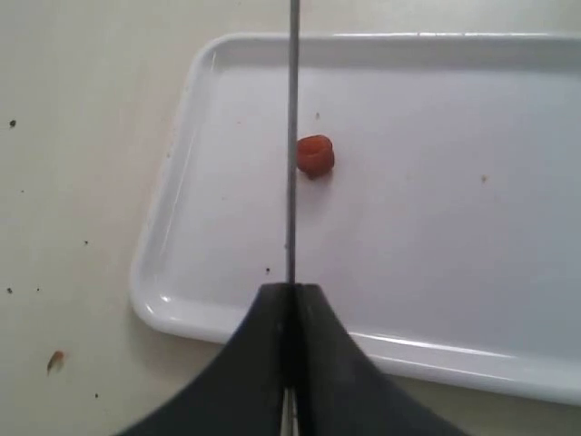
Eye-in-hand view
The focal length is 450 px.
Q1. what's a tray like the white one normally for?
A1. Holding or carrying items.

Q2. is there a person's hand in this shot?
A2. No, none visible.

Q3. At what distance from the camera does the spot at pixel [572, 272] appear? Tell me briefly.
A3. About 8.5 inches from the camera.

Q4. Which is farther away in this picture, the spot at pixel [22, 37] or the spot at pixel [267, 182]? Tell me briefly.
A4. The spot at pixel [22, 37], it's more distant.

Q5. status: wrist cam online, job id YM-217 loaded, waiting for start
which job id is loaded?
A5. YM-217

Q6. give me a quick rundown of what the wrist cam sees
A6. A shallow white tray with rounded corners sits on a pale, speckled surface, with a small reddish-brown lump inside it. A thin grey rod runs vertically across the view, and a dark gripper shows at the bottom.

